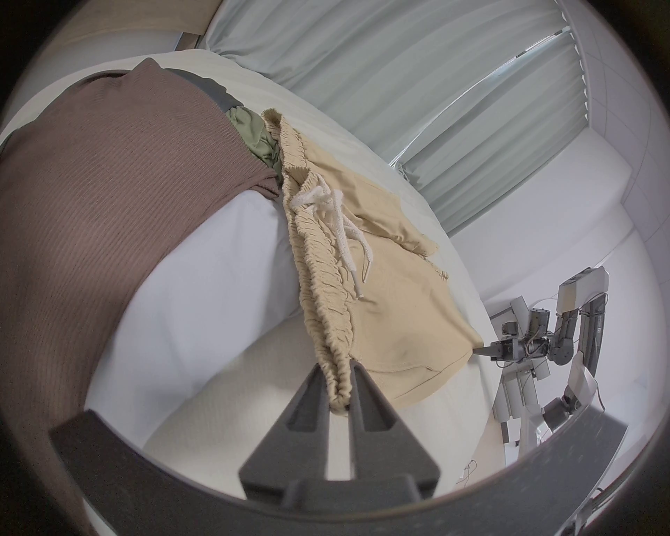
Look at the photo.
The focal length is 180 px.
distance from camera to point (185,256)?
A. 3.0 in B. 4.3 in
A
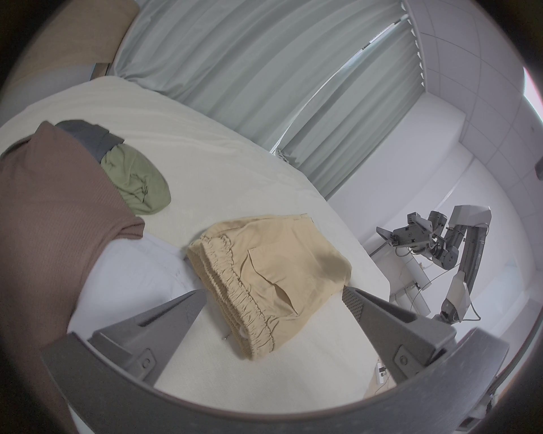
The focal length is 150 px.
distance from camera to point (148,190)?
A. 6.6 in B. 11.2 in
A
